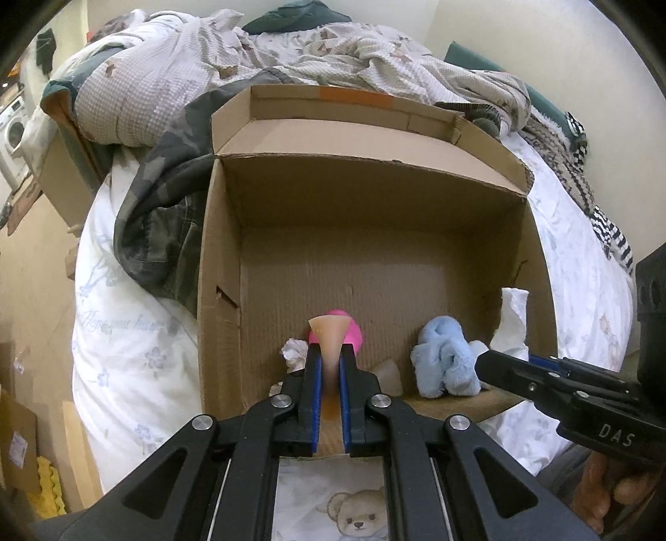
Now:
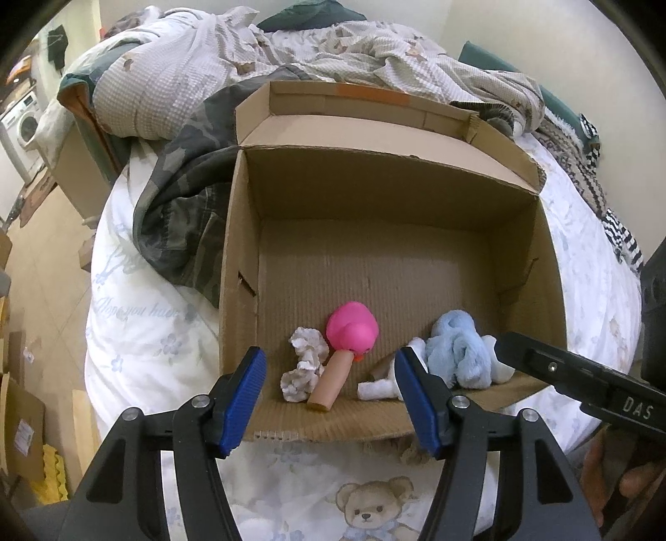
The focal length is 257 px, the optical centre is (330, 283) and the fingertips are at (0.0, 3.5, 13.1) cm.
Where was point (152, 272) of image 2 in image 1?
[135, 285]
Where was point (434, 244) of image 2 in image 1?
[419, 248]
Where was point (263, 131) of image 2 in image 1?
[242, 138]
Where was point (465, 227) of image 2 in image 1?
[450, 231]
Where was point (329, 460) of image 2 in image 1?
[318, 471]
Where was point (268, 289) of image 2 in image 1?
[250, 300]
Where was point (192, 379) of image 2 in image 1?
[178, 393]
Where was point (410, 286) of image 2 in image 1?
[394, 293]
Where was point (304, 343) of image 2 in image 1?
[296, 355]
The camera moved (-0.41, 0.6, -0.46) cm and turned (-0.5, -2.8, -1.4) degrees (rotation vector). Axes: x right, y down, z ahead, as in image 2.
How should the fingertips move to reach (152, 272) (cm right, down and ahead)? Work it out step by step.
In image 1: (135, 285)
Lens distortion: too large to triangulate
Estimated depth ≈ 23.2 cm
Right of the camera ≈ -19.5 cm
Down from the camera ≈ -1.1 cm
Offset = (right, down, depth) - fingertips = (-19.5, -1.1, 23.2) - (0.0, 3.5, 13.1) = (-19.5, -4.6, 10.1) cm
Between the fingers? no
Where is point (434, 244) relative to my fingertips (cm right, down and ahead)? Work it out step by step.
In image 1: (419, 248)
Lens distortion: small
With the camera's turn undone = (419, 248) rotated by (0.5, 2.8, 1.4) degrees = (434, 247)
Parallax in y = 247 - 244 = 3 px, too small to triangulate
Estimated depth ≈ 26.9 cm
Right of the camera ≈ 11.7 cm
Down from the camera ≈ -4.4 cm
Offset = (right, down, depth) - fingertips = (11.7, -4.4, 26.9) - (0.0, 3.5, 13.1) = (11.7, -7.9, 13.8) cm
Between the fingers? no
